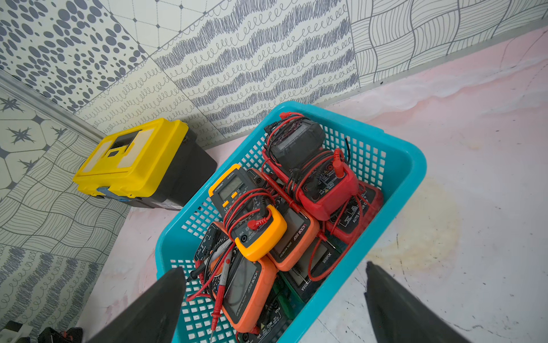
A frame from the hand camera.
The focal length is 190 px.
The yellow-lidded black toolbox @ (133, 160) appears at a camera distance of 0.387 m.
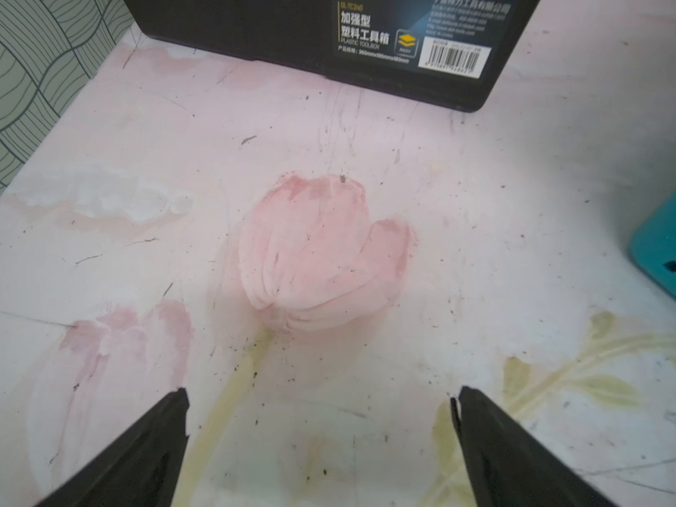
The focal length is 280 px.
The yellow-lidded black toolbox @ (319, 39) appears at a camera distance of 0.213 m.
